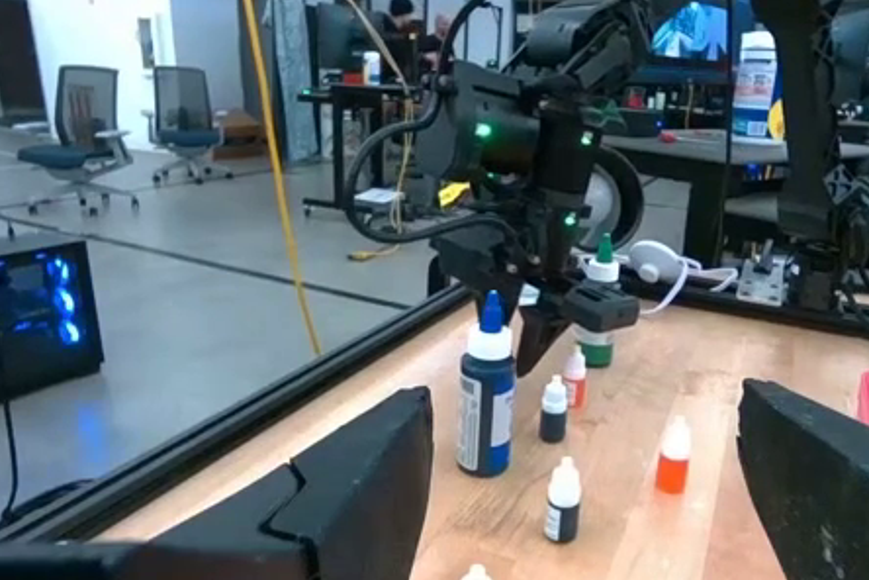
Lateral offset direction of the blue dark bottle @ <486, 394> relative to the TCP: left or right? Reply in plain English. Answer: Should be left.
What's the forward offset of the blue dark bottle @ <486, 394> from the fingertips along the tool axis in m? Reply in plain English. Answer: The blue dark bottle @ <486, 394>: 0.242 meters.
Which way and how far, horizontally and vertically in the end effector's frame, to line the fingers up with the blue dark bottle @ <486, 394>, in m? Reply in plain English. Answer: Move the gripper 0.033 meters left and 0.136 meters down.
